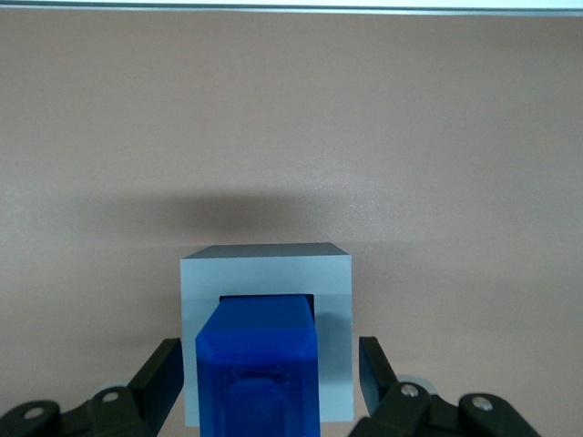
Is the fingertip distance to the blue block at pixel (258,341) shorter than 4.2 centimeters?
yep
